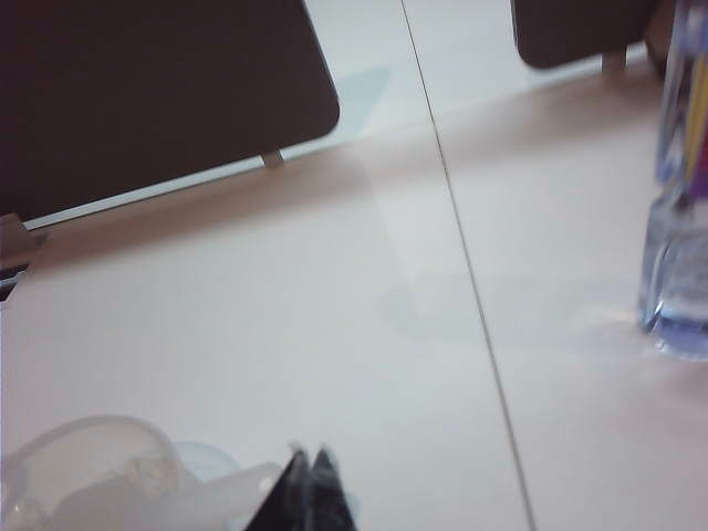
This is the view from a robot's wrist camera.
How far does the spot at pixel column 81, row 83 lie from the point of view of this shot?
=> Around 54.0 cm.
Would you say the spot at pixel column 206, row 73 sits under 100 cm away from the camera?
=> yep
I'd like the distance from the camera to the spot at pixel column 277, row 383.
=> Roughly 39.2 cm from the viewpoint.
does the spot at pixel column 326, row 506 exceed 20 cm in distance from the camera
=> nope
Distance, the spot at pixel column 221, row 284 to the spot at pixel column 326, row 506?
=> Looks like 43.7 cm.
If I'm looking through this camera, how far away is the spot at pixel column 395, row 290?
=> The camera is 42.9 cm from the spot at pixel column 395, row 290.
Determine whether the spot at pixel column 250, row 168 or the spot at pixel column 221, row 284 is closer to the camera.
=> That's the spot at pixel column 221, row 284.
